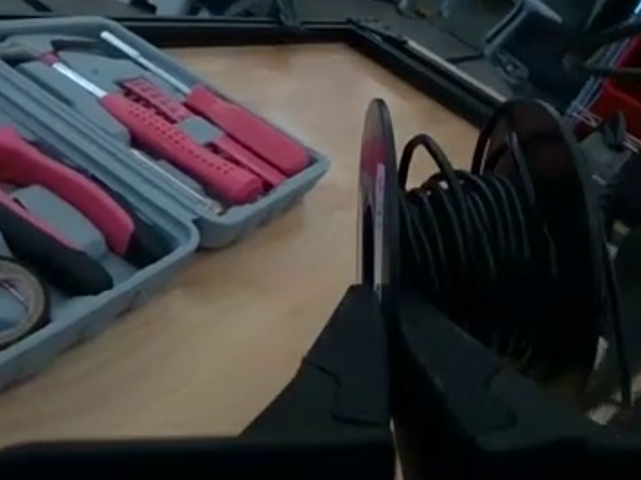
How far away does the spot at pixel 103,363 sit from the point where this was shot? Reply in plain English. Its depth is about 22.4 centimetres.
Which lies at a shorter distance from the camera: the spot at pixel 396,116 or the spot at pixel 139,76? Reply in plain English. Going with the spot at pixel 139,76.
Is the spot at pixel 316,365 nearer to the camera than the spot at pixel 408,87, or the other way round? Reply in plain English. I'd say the spot at pixel 316,365.
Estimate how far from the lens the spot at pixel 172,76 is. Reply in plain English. Somewhere near 38.3 centimetres.
